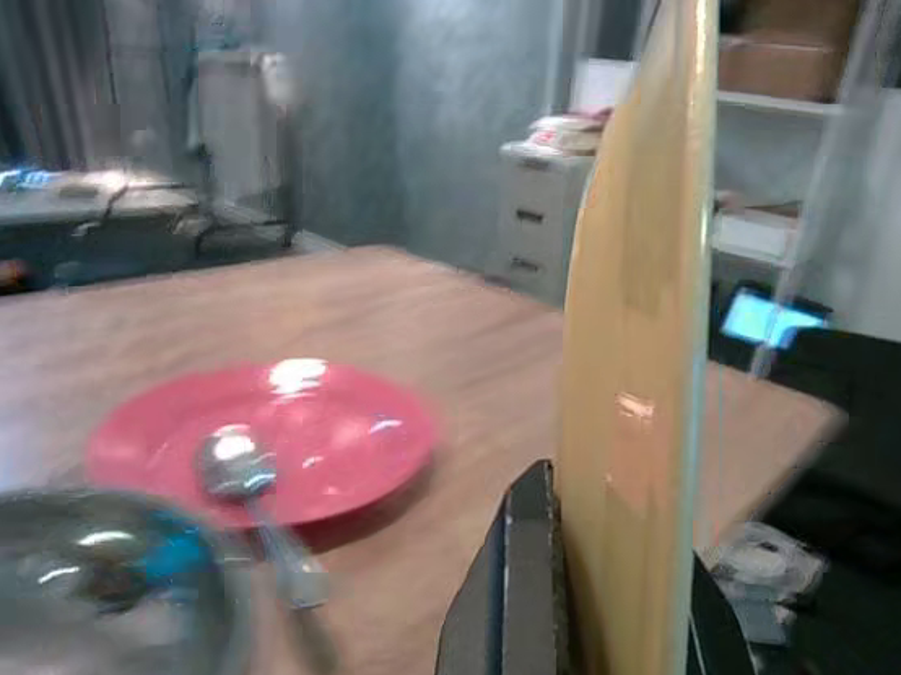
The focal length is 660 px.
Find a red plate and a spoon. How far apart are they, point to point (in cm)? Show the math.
Red plate: pixel (350, 435), depth ≈ 43.6 cm
Spoon: pixel (238, 470), depth ≈ 36.7 cm
Gap in the image plane ≈ 4.8 cm
Depth gap = 43.6 - 36.7 = 6.9 cm
Distance = √(gap in the image plane² + depth gap²) = √(4.8² + 6.9²) = 8.4 cm
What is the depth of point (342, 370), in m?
0.50
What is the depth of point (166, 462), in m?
0.39
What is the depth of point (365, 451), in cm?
41.8
